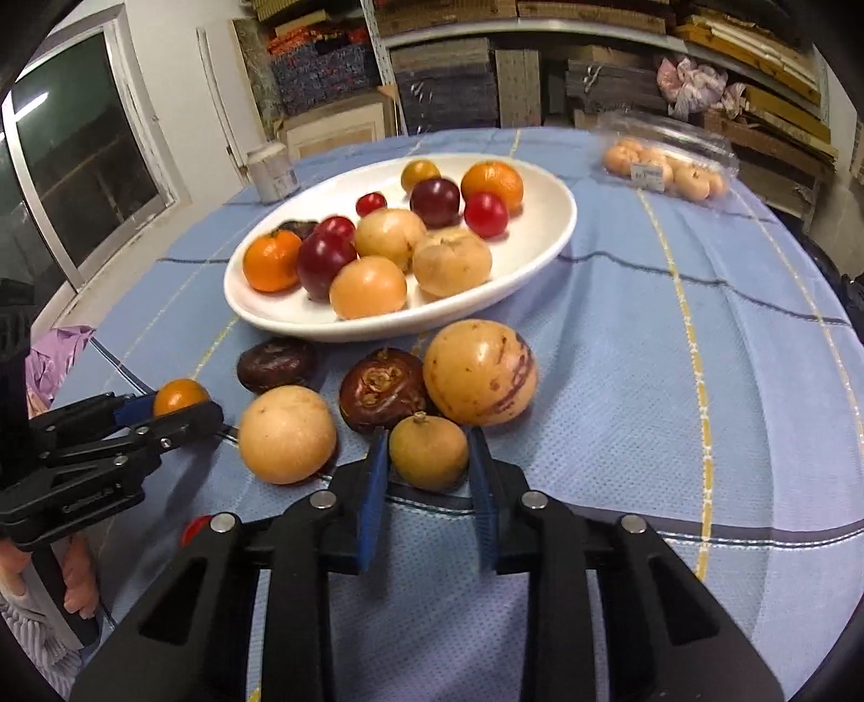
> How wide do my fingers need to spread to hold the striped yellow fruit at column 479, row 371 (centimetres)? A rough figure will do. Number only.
4
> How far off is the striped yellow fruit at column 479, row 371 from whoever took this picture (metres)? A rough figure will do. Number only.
0.11
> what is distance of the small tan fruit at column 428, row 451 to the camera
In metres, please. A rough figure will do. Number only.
0.11
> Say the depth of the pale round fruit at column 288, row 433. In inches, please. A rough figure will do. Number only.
5
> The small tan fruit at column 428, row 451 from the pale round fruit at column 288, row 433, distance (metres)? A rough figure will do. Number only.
0.06
